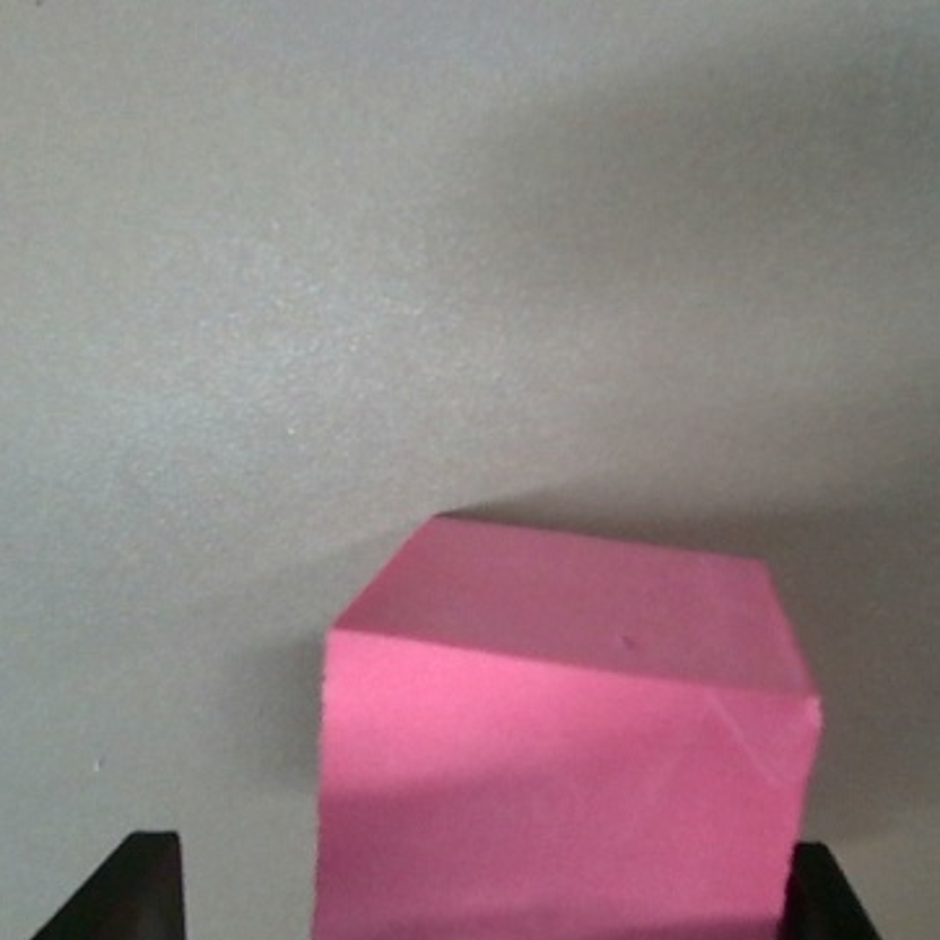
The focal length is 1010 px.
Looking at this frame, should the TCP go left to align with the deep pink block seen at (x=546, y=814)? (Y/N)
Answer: N.
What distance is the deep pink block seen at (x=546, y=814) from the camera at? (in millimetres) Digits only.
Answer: 124
